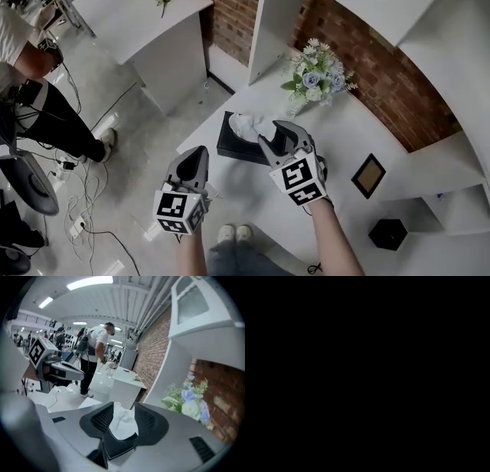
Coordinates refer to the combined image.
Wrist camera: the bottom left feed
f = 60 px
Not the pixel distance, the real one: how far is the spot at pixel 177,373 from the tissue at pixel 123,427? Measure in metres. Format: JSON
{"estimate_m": 0.387}

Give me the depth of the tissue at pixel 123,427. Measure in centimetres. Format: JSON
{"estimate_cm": 15.3}

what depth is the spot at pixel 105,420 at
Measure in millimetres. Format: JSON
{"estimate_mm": 79}

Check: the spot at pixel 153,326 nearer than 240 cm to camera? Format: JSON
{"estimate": true}

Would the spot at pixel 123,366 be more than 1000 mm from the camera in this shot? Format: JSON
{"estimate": true}

